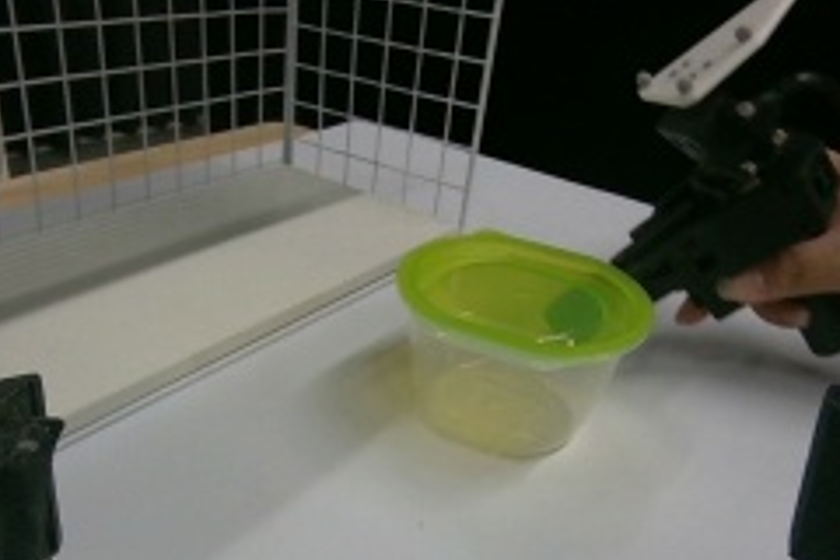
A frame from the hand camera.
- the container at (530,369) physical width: 81 millimetres
